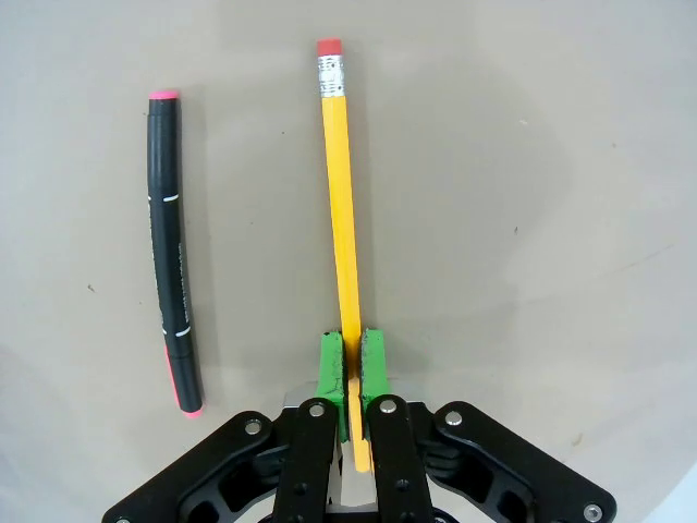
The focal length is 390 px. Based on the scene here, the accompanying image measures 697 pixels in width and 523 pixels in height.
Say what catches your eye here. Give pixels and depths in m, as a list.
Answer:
- orange-yellow pencil (340,196): 0.120 m

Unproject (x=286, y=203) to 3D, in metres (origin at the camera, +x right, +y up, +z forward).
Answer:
(-0.020, 0.022, 0.125)

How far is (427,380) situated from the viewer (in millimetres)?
162

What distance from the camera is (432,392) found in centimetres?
16.6

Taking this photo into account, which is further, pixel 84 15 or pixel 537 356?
pixel 537 356

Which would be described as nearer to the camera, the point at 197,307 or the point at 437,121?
the point at 437,121

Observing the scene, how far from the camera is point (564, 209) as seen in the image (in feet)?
0.425

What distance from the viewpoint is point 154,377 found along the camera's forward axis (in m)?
0.156

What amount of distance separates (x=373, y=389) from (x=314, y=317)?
4.1cm

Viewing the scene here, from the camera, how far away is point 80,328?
14.3cm

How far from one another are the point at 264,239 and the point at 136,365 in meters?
0.086

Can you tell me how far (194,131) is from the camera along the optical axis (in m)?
0.112

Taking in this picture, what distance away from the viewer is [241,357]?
0.152 metres

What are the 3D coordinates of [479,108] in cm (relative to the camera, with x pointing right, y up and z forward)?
(4.1, 5.1, 11.3)

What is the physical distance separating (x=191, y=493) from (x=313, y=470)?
0.029 metres

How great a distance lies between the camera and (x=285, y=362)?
0.505 feet

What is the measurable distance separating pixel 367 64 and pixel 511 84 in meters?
0.046

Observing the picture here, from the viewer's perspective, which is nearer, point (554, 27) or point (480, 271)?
point (554, 27)
